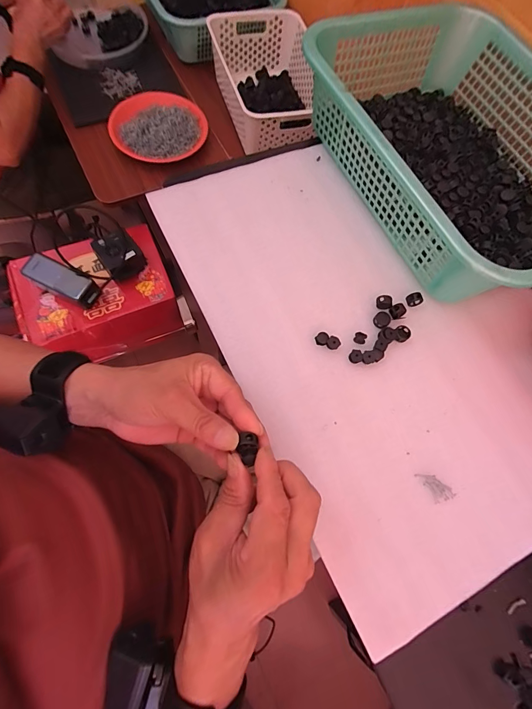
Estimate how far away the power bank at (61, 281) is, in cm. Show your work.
Edges: (25, 263), (99, 298)
Real size ≈ 15.6 cm
Size in pixels = √((99 − 25)² + (298 − 263)²) = 82 px
Focal length ≈ 350 px
Depth = focal length × real size ÷ size in pixels = 350 × 15.6 ÷ 82 = 66.6 cm
